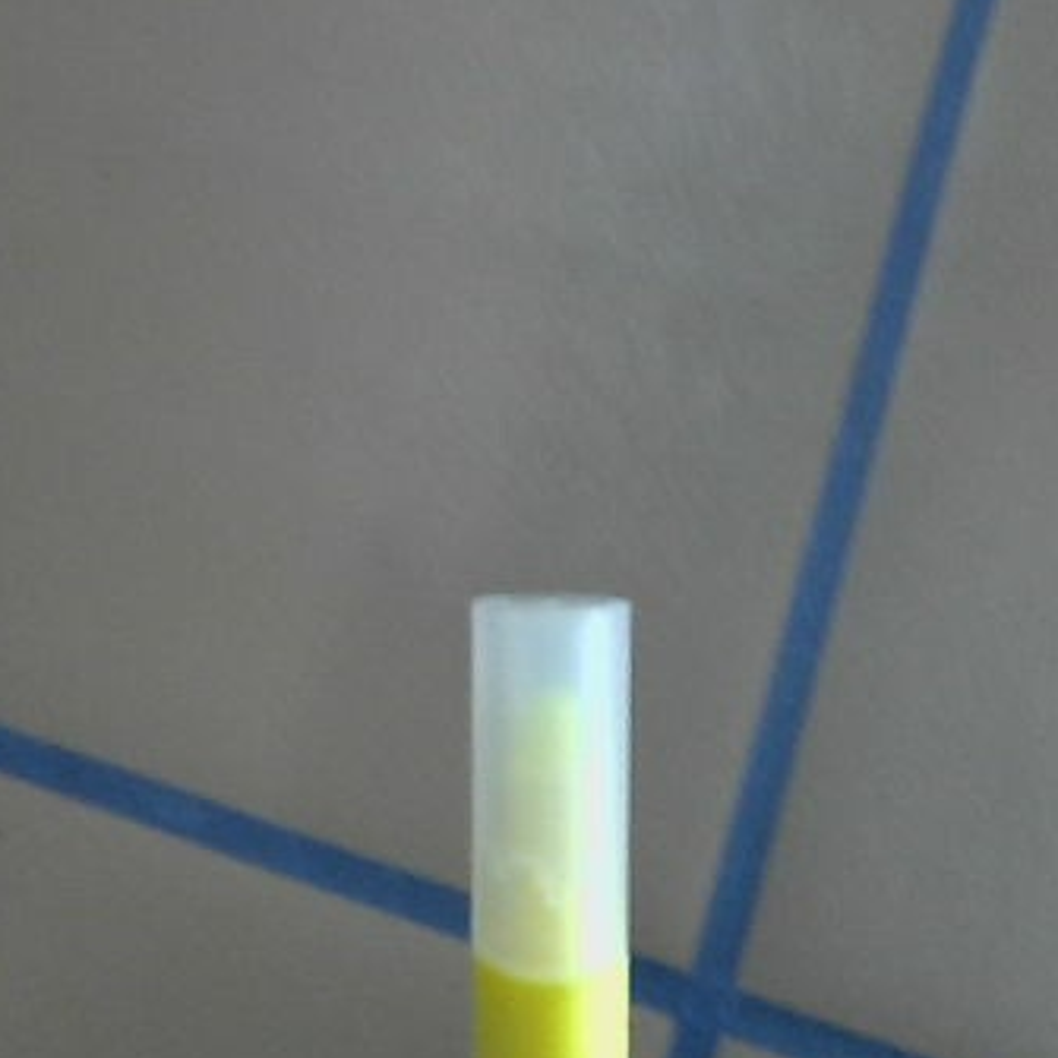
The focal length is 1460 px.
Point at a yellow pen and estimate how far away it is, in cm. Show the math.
Pixel: (551, 655)
Edges: (475, 950), (626, 950)
Span in pixels = 626 - 475 = 151 px
Real span ≈ 1.3 cm
Distance = focal length × real span / span in pixels = 1460 × 1.3 / 151 = 12.6 cm
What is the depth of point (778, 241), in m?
0.41
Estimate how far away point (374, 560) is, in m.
0.39
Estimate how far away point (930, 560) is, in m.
0.39
